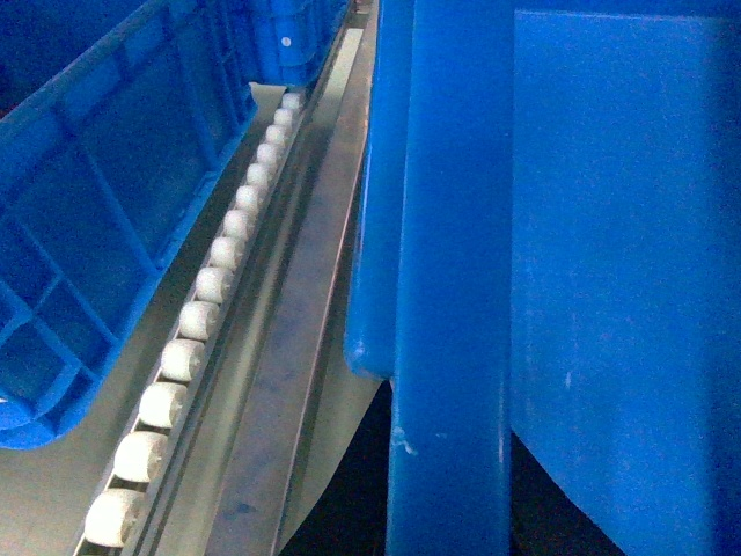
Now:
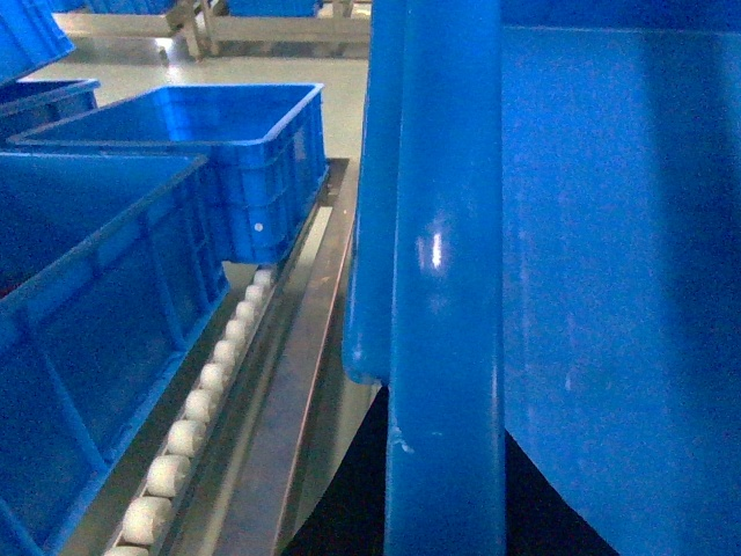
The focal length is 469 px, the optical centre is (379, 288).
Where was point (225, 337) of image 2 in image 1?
[257, 160]
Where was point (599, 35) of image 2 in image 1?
out of view
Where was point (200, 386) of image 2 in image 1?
[237, 206]
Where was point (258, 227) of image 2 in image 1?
[286, 42]
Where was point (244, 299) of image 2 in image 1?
[274, 123]
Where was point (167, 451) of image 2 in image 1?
[213, 262]
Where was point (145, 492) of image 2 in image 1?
[198, 297]
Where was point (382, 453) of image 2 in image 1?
on the gripper
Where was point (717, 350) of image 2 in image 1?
out of view
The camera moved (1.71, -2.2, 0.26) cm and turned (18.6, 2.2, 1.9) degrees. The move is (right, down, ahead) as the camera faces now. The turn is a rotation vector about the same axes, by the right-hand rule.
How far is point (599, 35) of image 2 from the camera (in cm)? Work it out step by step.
Match in image 1: out of view, so can't triangulate
Estimated depth ≈ 25.9 cm
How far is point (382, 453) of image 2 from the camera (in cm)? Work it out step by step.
Match in image 1: it moves with the camera, so can't triangulate
Estimated depth ≈ 7.0 cm
